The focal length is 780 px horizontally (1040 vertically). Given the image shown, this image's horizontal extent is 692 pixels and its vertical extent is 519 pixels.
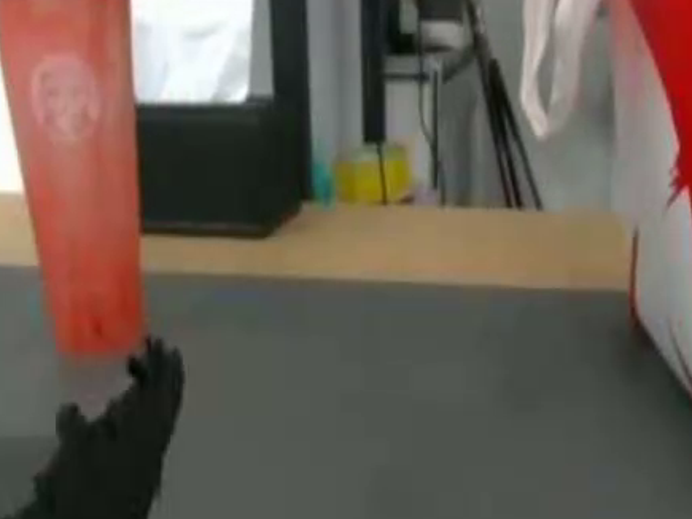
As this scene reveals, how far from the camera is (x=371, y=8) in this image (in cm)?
152.3

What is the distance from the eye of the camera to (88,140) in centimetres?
49.1

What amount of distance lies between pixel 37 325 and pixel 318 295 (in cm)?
20.5

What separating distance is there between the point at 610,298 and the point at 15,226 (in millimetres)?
625

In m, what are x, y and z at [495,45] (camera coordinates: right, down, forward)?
(0.555, -0.587, 2.868)

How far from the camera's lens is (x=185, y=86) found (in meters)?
0.847

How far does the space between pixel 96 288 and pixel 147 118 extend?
0.308m

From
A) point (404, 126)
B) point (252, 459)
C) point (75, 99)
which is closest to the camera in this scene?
point (252, 459)

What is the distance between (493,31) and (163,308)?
2.458 m

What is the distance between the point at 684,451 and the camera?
36.2 cm

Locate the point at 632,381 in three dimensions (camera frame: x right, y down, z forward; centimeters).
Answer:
(16.9, 5.3, 43.6)

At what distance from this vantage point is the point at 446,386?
1.484 ft

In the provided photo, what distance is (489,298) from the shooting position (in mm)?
586

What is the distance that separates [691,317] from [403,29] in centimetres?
181.7

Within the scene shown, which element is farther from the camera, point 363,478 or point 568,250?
point 568,250

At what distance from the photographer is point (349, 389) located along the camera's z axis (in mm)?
456

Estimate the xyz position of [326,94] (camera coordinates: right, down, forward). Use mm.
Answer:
(-29, -215, 1407)

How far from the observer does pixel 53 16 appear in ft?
1.549

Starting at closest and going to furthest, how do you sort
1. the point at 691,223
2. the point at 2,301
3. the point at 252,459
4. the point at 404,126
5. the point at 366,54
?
the point at 691,223
the point at 252,459
the point at 2,301
the point at 366,54
the point at 404,126

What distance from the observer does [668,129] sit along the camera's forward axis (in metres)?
0.332

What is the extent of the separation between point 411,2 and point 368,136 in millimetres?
705

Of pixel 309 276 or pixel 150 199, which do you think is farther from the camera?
pixel 150 199

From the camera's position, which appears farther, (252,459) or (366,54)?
(366,54)
